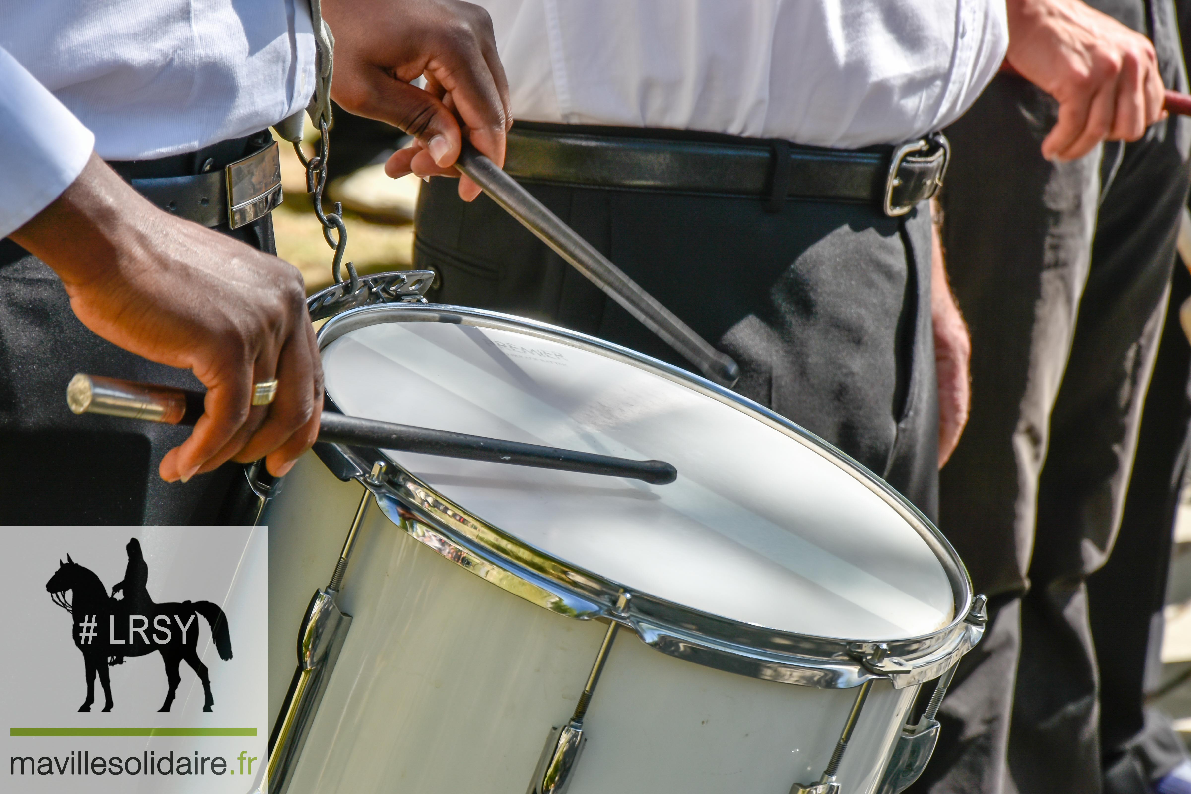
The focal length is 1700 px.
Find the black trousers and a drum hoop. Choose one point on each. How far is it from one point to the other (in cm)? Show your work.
Black trousers: at (736, 294), depth: about 117.8 cm
Drum hoop: at (652, 608), depth: about 85.3 cm
Gap across the image: about 19.0 cm
Depth gap = 117.8 - 85.3 = 32.5 cm
Total distance = sqrt(gap across the image^2 + depth gap^2) = sqrt(19.0^2 + 32.5^2) = 37.6 cm
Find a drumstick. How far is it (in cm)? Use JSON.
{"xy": [357, 431], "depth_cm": 83.6}
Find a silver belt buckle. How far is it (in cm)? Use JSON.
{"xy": [254, 186], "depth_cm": 93.1}
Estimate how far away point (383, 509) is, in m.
0.862
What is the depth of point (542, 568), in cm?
84.8
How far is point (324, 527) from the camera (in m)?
0.890
